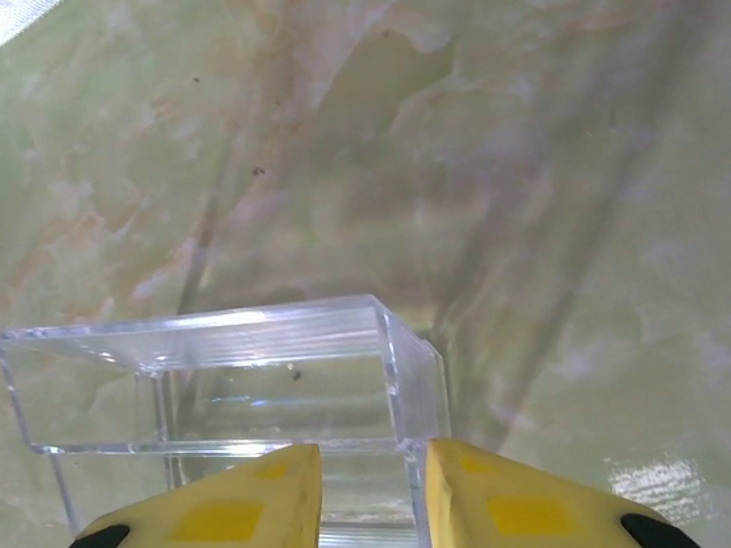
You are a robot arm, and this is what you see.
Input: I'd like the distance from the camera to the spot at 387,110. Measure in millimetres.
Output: It's roughly 165 mm from the lens.
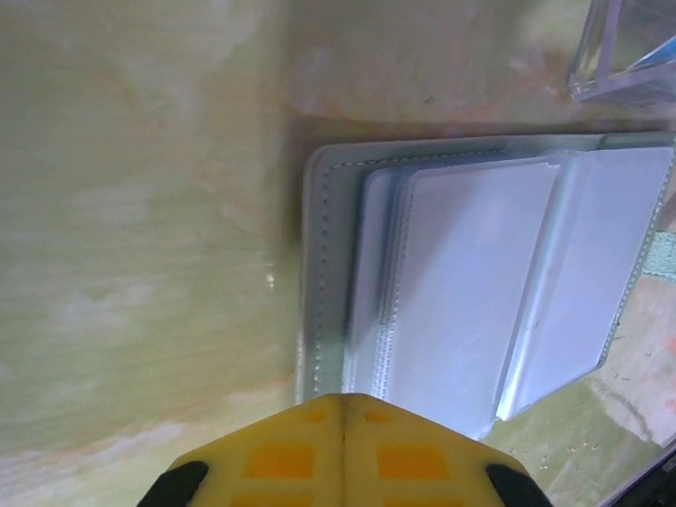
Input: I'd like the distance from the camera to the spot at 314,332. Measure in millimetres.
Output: It's roughly 98 mm from the lens.
